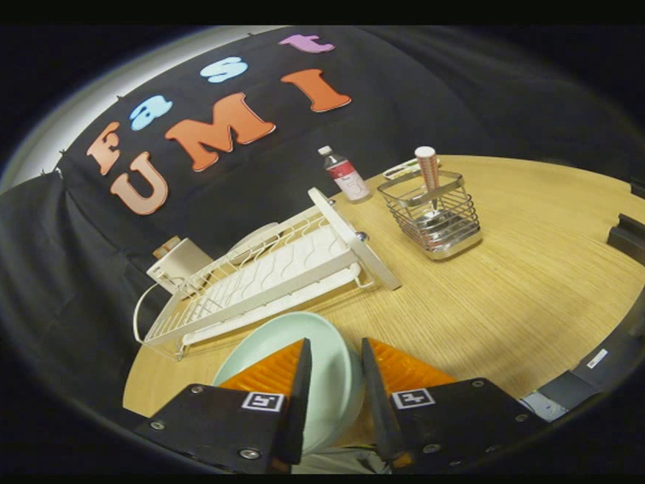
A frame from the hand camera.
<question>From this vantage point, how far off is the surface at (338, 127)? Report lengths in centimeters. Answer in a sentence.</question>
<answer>The estimated depth of the surface at (338, 127) from the camera is 70.2 centimeters.</answer>
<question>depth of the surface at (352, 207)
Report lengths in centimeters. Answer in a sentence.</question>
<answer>From the lens, the surface at (352, 207) is about 52.5 centimeters away.</answer>
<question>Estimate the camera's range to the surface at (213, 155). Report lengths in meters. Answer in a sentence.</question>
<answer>The camera sees the surface at (213, 155) at a depth of 0.709 meters.</answer>
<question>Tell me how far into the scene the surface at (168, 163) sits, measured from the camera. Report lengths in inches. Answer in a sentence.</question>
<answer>The distance from the camera to the surface at (168, 163) is 27.4 inches.</answer>
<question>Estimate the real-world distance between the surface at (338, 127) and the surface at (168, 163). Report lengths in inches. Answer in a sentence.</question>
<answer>The estimated distance from the surface at (168, 163) to the surface at (338, 127) is 24.2 inches.</answer>
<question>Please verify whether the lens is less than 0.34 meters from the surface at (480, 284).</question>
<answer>Yes.</answer>
